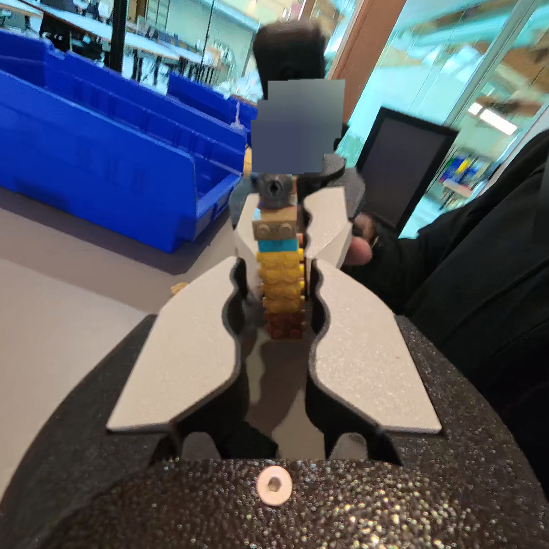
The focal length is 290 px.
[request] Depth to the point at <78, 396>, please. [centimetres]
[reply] Around 6.7 cm.
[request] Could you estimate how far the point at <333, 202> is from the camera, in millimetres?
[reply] I'd estimate 189 mm.
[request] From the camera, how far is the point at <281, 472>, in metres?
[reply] That's 0.049 m.
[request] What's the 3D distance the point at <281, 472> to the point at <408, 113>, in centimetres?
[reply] Roughly 99.5 cm.
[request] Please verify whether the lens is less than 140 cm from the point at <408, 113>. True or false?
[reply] True
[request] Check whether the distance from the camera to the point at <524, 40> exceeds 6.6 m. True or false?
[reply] False
